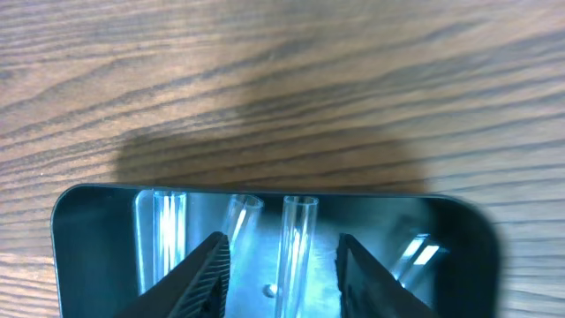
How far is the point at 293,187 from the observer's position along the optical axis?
5.94 inches

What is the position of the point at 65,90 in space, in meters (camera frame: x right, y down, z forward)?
(-0.133, -0.044, 0.176)

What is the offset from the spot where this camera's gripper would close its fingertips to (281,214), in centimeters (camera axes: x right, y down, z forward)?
(-0.1, -0.1, 5.5)

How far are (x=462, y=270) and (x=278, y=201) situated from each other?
0.090m

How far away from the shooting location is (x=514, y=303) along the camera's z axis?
0.449 feet

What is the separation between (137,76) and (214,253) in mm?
124

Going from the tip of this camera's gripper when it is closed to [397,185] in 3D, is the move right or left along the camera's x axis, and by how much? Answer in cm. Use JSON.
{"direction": "right", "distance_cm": 5.6}

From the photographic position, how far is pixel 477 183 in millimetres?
135

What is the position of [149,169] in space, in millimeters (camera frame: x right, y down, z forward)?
(-78, 4, 168)

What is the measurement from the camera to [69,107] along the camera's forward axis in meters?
0.176

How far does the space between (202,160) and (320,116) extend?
0.226 feet

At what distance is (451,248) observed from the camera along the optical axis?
0.135 m

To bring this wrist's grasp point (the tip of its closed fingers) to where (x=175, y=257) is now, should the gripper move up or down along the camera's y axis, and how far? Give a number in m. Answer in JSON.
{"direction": "down", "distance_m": 0.026}

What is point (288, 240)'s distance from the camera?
153 millimetres

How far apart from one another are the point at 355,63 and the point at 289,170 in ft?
0.206

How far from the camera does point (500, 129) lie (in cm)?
13.2

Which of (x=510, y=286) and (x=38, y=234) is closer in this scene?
(x=510, y=286)

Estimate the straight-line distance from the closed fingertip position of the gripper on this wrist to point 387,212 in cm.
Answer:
6.8

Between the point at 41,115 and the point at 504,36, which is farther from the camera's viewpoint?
the point at 41,115

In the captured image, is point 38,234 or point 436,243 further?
point 38,234

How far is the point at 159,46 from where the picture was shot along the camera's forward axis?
0.528 feet

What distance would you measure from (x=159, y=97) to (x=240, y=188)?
0.229 feet

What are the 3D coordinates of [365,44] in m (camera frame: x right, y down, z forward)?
(0.040, -0.057, 0.140)

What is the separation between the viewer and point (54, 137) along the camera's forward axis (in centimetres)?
18.1

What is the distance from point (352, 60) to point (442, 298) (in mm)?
122
